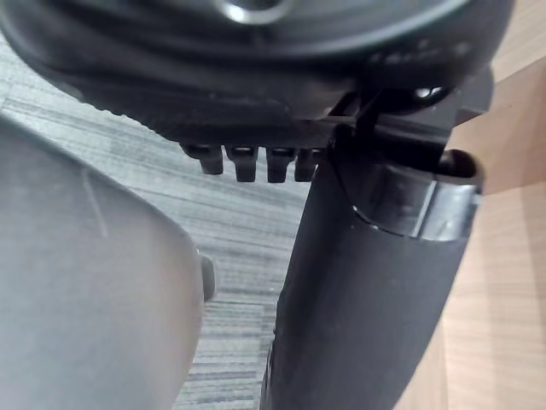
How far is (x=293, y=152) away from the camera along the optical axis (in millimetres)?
113

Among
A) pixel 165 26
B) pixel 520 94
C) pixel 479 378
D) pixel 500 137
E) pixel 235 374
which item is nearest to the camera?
pixel 165 26

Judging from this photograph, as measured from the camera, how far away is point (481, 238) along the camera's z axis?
62.1 cm

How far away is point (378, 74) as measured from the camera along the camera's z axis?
0.04 metres

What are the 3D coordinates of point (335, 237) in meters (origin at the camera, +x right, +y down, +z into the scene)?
(0.010, 0.003, 0.046)

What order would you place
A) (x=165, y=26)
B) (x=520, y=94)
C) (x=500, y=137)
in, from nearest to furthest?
(x=165, y=26) → (x=520, y=94) → (x=500, y=137)

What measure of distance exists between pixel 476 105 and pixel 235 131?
0.206 feet

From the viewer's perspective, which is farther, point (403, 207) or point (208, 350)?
point (208, 350)

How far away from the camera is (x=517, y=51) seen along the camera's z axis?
0.28m

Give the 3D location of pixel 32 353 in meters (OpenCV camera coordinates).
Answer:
(-0.069, 0.037, 0.069)

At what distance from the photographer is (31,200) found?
0.164ft

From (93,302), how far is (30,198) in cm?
2.7

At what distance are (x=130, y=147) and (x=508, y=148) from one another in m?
0.66

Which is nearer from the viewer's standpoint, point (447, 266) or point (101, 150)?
point (447, 266)

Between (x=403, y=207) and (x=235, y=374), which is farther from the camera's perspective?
(x=235, y=374)

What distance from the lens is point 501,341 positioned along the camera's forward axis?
54.9 cm

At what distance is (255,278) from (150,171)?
0.29 m

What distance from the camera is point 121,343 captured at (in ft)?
0.30

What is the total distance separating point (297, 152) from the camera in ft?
0.37

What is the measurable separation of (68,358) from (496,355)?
0.76 metres

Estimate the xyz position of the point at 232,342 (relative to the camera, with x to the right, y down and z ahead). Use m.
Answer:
(-0.095, 0.234, 0.482)

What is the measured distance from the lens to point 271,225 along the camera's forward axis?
1.869 feet

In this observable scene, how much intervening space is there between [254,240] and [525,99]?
18.86 inches
